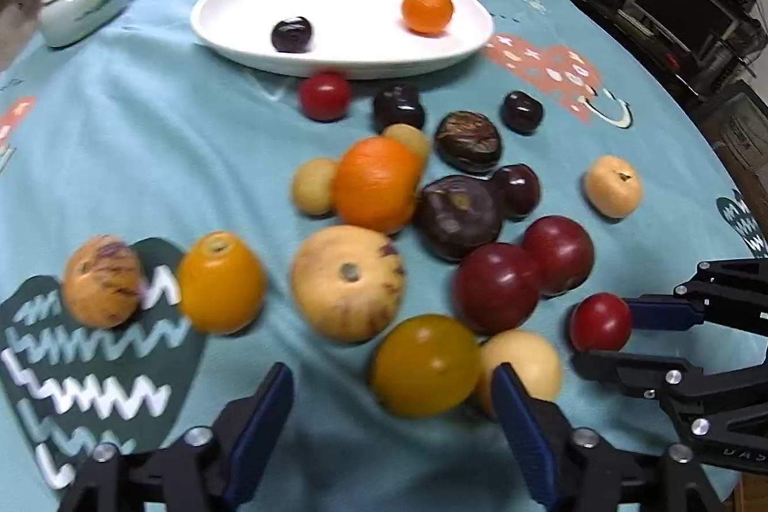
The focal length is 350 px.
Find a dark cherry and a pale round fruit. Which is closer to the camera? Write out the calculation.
Dark cherry: at (520, 111), depth ~ 21.1 cm
Pale round fruit: at (312, 181), depth ~ 15.5 cm
Depths: 15.5 < 21.1
Answer: pale round fruit
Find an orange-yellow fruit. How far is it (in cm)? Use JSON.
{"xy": [220, 274], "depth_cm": 11.4}
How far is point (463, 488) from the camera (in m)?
0.124
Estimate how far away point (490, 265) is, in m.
0.137
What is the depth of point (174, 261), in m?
0.145
